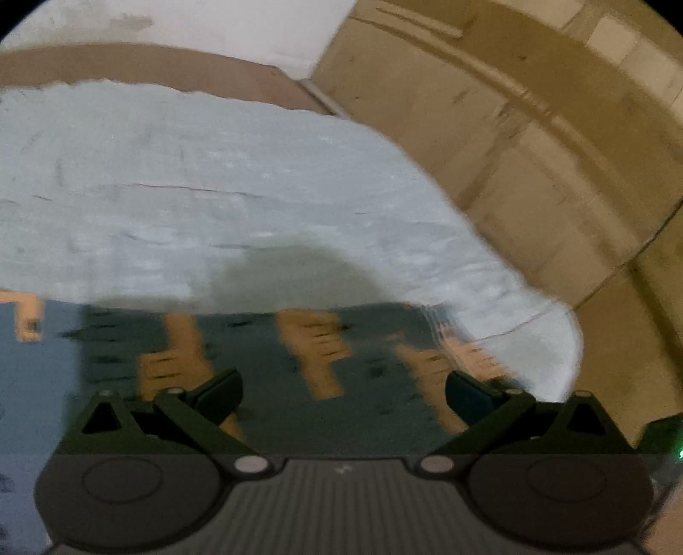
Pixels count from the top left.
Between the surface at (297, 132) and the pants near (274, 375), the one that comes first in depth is the pants near (274, 375).
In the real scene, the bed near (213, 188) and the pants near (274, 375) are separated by eight inches, point to point.
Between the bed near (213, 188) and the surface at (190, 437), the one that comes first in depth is the surface at (190, 437).
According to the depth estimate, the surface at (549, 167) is twenty-two inches from the camera.
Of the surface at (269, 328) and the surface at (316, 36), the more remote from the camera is the surface at (316, 36).
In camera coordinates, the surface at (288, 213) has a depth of twelve inches.
